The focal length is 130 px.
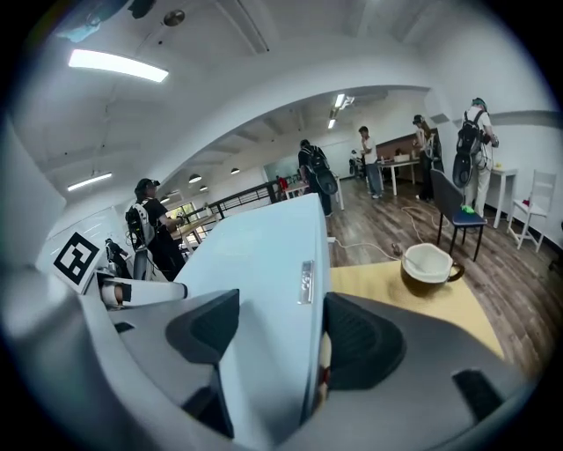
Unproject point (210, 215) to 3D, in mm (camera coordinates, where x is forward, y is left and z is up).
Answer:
(2601, 1533, 234)

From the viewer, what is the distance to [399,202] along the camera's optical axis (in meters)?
2.302

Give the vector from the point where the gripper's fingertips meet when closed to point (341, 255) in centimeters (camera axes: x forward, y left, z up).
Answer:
(138.4, -70.5, -28.7)

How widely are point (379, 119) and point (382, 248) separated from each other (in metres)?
5.166

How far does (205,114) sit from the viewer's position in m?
1.978

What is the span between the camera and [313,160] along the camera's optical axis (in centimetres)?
220.4

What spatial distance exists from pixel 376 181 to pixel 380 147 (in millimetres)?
2893

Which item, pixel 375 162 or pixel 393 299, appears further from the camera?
pixel 375 162

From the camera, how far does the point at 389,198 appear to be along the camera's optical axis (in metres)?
2.664

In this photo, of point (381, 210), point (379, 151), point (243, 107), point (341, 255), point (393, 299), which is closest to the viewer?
point (393, 299)

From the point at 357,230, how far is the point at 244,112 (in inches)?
108.50

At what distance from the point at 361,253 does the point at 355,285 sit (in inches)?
53.42

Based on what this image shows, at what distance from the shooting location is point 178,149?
2379mm

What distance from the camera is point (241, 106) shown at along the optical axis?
6.013 feet

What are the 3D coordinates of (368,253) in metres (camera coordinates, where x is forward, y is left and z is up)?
(1.358, -0.974, -0.307)

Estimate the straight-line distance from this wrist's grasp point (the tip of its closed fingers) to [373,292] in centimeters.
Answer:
26.0

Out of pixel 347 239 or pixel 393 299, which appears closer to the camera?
pixel 393 299

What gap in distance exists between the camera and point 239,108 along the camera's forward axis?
1.859 metres

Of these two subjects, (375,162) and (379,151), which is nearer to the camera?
(375,162)

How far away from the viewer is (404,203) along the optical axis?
7.201ft

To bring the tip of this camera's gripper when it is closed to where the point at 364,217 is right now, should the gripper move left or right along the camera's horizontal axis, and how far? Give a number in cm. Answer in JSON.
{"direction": "right", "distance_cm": 149.9}

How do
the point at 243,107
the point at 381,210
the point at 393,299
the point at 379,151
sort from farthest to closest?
1. the point at 379,151
2. the point at 381,210
3. the point at 243,107
4. the point at 393,299

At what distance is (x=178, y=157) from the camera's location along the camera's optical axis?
2460 millimetres

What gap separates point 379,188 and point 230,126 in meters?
3.658

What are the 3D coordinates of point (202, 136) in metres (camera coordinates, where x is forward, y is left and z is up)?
(2.175, 1.647, 1.834)

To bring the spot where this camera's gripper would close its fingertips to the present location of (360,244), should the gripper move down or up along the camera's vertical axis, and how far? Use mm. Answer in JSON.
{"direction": "down", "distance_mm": 177}

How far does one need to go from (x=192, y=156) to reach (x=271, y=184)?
1.948m
